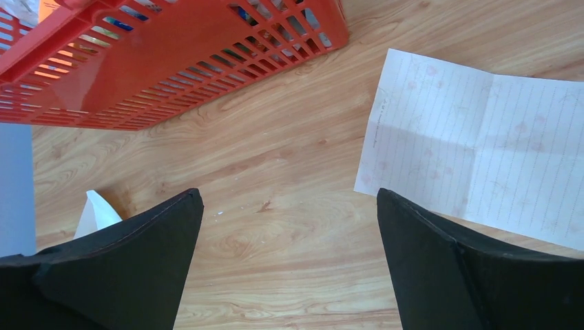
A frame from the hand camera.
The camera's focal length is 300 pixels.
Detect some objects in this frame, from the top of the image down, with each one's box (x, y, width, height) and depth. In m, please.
- red plastic basket: [0, 0, 348, 131]; 0.280 m
- white paper piece: [355, 50, 229, 200]; 0.268 m
- white paper piece: [74, 190, 48, 49]; 0.548 m

